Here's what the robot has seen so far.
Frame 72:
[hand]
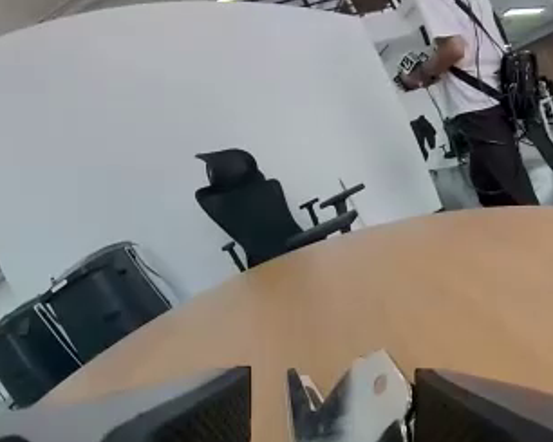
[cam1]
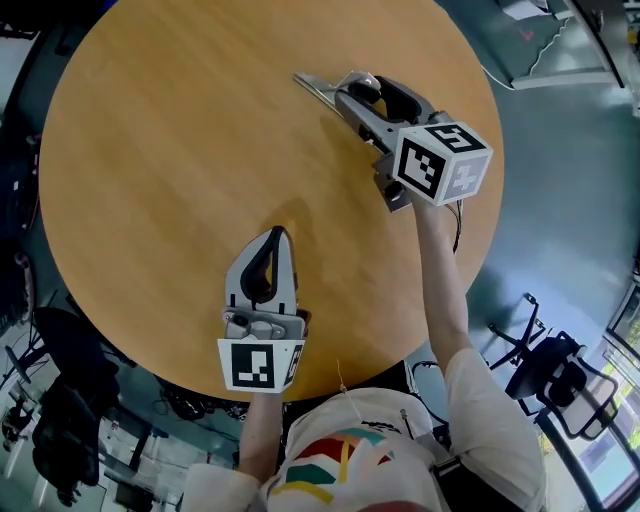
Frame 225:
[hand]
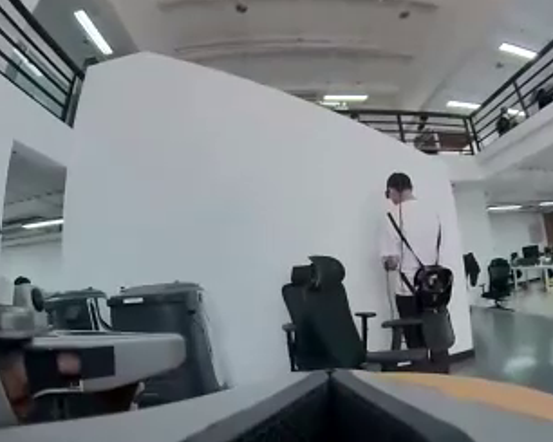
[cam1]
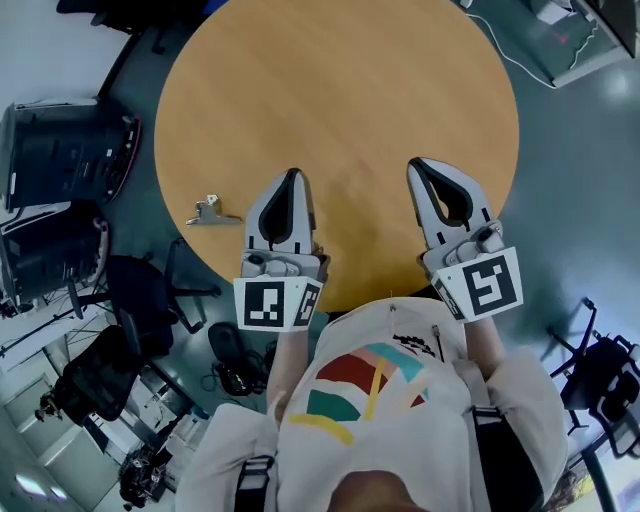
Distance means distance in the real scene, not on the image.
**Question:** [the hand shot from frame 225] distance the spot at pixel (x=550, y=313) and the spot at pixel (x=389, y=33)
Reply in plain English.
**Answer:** Best guess: 22.5 ft.

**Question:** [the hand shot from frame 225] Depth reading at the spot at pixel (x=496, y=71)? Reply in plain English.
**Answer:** It's roughly 17.1 ft from the lens.

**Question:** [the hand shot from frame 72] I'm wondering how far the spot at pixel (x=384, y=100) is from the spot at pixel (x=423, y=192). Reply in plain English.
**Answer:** approx 3.2 ft

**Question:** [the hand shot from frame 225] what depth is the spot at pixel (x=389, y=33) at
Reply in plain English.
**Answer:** 17.8 ft.

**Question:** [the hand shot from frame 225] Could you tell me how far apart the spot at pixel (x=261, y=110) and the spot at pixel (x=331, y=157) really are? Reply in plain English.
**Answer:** Looks like 2.9 ft.

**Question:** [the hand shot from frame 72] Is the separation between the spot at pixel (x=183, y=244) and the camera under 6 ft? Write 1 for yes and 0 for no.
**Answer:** 0

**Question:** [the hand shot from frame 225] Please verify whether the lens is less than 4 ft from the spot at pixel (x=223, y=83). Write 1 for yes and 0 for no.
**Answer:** 0

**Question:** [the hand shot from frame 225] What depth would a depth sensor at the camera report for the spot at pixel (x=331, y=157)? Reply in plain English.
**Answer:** 8.8 ft, roughly.

